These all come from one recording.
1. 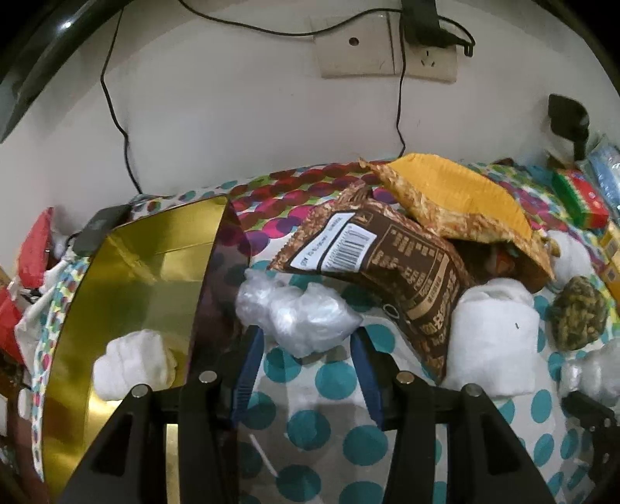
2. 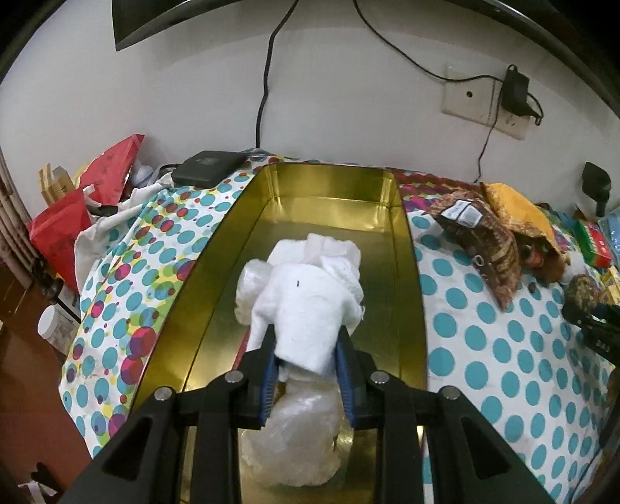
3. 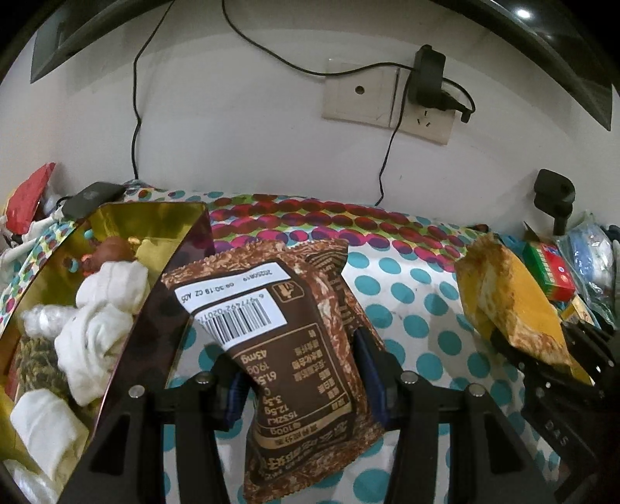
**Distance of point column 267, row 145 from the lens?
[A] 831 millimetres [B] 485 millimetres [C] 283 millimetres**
[C] 283 millimetres

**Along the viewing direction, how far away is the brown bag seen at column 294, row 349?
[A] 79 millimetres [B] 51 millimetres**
[A] 79 millimetres

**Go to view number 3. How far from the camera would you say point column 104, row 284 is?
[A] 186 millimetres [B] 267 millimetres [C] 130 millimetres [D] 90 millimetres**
[C] 130 millimetres

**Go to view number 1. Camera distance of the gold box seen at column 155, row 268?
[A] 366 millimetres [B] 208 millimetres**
[B] 208 millimetres

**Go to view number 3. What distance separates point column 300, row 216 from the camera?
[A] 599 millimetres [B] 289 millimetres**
[B] 289 millimetres

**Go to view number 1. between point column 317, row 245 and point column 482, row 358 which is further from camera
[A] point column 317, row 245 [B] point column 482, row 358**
[A] point column 317, row 245

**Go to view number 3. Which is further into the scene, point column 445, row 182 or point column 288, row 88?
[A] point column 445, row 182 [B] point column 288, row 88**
[A] point column 445, row 182

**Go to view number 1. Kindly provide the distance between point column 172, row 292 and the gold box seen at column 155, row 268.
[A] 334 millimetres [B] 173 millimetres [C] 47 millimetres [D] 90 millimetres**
[C] 47 millimetres

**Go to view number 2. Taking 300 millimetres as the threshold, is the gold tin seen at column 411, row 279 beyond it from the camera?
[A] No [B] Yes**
[A] No

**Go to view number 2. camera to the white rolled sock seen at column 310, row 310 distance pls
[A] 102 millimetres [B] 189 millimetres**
[A] 102 millimetres

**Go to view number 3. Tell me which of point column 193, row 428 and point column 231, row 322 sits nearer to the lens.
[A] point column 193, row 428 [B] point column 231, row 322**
[A] point column 193, row 428

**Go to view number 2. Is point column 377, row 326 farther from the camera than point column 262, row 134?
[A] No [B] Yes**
[A] No

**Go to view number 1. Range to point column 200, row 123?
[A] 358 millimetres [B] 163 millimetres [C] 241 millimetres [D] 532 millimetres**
[C] 241 millimetres

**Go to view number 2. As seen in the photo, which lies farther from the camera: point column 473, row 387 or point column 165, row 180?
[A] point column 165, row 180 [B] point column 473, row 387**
[A] point column 165, row 180

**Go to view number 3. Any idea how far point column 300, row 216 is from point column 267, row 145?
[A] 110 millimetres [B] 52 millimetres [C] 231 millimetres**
[A] 110 millimetres

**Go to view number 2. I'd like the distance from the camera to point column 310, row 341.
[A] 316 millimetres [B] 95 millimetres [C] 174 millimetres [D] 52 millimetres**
[B] 95 millimetres

